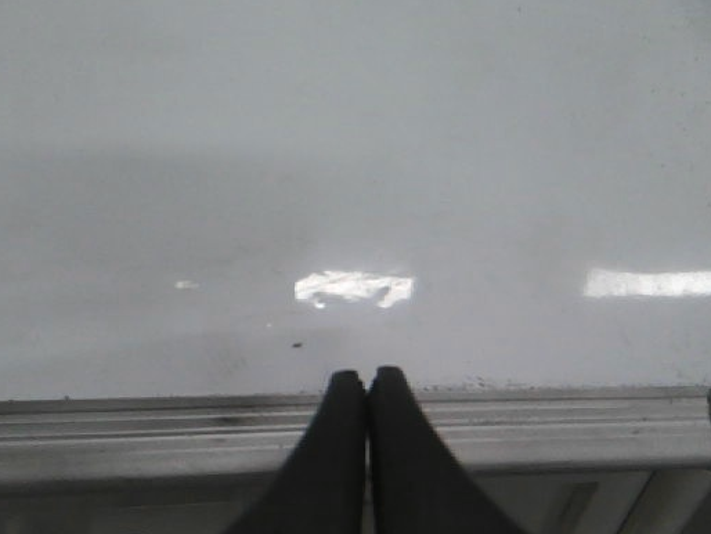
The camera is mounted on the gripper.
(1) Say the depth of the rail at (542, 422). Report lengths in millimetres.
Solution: Around 172 millimetres.
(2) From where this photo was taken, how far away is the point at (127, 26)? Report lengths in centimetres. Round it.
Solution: About 16 centimetres from the camera.
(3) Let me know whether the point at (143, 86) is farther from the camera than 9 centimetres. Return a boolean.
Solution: True
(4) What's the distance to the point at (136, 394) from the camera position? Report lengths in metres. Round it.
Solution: Close to 0.16 metres.
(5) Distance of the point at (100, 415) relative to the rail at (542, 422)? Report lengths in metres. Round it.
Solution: Close to 0.11 metres.
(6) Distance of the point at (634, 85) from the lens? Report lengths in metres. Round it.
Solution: Estimated at 0.18 metres.
